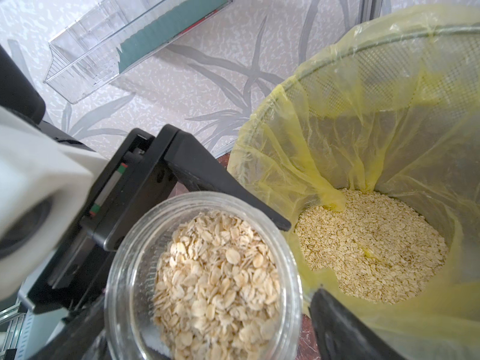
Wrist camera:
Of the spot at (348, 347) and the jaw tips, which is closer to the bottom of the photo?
The spot at (348, 347)
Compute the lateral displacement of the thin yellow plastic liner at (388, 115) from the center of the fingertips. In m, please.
Right 0.219 meters
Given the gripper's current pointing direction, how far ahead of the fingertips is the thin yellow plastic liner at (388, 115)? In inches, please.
8.0 inches
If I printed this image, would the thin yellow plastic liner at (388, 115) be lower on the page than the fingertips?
No
